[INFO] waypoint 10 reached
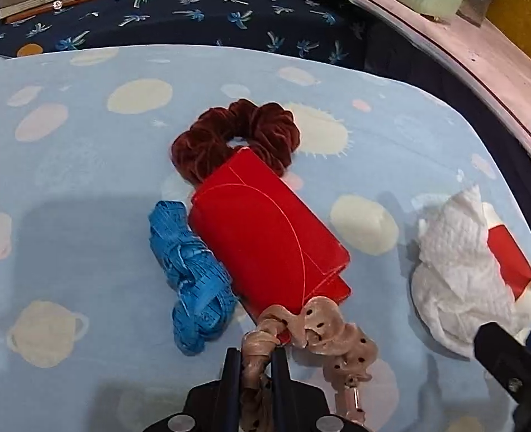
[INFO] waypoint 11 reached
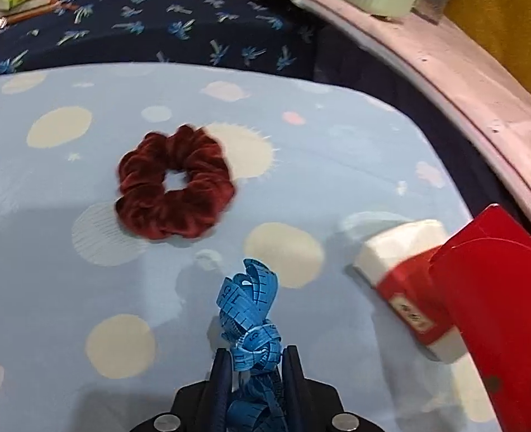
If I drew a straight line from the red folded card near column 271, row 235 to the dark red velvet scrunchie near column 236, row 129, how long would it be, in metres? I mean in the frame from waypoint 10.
0.092
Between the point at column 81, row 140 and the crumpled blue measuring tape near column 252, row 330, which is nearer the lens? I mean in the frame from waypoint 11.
crumpled blue measuring tape near column 252, row 330
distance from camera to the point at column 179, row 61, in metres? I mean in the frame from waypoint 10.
0.297
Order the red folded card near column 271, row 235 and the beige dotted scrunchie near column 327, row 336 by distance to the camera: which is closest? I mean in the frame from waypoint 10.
beige dotted scrunchie
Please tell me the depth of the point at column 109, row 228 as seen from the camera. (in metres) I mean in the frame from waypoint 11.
0.183
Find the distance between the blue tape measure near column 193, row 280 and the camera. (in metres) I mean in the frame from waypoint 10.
0.147
